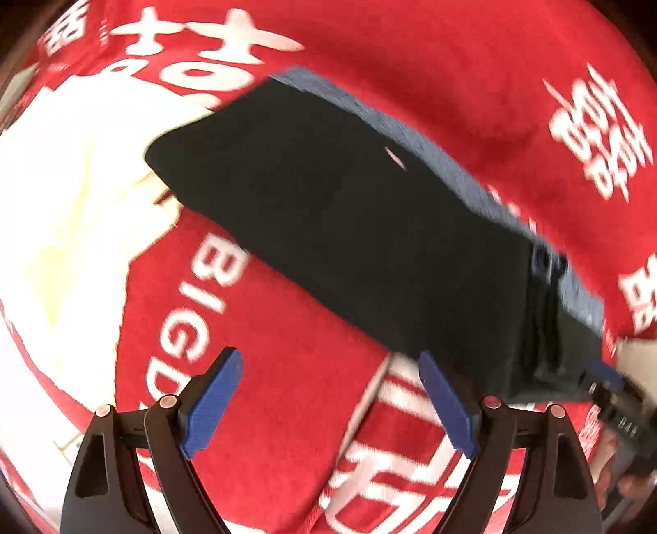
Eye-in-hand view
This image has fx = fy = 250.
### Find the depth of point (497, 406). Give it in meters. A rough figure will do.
approx. 0.06 meters

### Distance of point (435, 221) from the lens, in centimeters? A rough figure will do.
approx. 21 centimeters

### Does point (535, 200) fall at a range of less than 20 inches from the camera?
yes

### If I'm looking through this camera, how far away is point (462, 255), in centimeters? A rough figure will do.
approx. 21 centimeters

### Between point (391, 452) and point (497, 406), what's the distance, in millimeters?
approx. 150 millimeters

